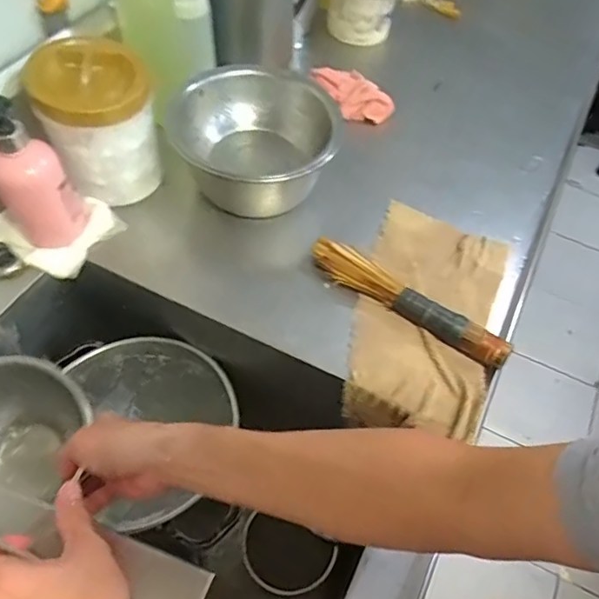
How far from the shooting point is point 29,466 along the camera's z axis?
51.4cm

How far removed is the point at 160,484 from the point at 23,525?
106 millimetres

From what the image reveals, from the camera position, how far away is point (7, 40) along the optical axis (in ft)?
2.83

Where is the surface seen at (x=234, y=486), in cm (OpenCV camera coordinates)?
(-5.1, 14.8, 42.1)

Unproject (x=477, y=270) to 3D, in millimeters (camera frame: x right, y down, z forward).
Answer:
(253, -40, 747)

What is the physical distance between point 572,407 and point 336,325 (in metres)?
1.27

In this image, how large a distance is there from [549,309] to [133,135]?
1528 millimetres

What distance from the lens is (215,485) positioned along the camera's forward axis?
0.43 m

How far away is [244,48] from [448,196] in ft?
1.43

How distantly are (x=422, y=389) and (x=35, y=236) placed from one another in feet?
1.73

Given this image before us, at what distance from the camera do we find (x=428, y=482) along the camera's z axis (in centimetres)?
37.7

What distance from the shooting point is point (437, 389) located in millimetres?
629

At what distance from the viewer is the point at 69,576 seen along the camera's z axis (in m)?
0.37

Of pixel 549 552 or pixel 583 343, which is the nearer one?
pixel 549 552

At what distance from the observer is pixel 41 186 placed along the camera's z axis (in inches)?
26.52

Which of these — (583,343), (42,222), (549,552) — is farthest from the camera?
(583,343)

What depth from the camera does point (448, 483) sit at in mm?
375

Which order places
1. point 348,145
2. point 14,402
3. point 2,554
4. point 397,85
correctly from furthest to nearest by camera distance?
1. point 397,85
2. point 348,145
3. point 14,402
4. point 2,554

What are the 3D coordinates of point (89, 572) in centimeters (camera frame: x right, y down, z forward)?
(-14.8, 19.3, 37.8)

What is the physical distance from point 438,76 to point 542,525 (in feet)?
3.32

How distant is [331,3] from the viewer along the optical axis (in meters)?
1.04

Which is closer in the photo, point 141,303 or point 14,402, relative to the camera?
point 14,402

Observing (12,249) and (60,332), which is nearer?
(12,249)
